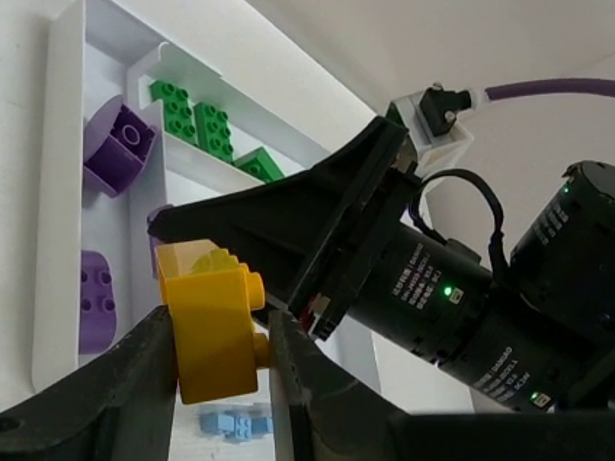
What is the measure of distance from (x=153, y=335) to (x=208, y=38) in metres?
0.48

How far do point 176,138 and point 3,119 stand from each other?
0.12m

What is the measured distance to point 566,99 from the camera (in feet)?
2.96

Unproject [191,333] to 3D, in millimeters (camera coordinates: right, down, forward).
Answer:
(-28, 25, 133)

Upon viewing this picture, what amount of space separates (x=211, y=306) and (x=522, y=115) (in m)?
0.90

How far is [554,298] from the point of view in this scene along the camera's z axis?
24.7cm

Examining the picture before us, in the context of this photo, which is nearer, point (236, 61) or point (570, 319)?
point (570, 319)

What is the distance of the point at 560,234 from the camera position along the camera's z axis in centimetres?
23.9

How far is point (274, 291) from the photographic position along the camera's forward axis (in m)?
0.24

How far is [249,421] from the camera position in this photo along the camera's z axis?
0.40 metres

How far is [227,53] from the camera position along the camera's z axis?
1.871 feet

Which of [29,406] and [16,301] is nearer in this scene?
[29,406]

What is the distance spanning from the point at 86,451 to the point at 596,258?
22.1 cm

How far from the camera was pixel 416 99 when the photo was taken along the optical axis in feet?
1.06

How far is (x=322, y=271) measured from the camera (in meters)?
0.26

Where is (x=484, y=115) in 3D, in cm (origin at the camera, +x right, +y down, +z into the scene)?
(29.0, -18.8, 97.5)

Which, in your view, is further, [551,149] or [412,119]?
[551,149]

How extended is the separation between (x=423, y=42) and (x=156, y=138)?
53.0 centimetres

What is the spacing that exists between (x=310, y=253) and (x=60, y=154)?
17.2 centimetres

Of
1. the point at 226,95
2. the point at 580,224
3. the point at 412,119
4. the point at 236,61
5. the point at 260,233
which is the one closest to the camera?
the point at 580,224

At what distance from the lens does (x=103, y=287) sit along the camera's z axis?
31.7 centimetres

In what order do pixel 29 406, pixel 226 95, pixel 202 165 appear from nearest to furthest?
pixel 29 406, pixel 202 165, pixel 226 95

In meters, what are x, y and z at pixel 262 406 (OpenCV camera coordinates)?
(-0.034, 0.132, 0.421)
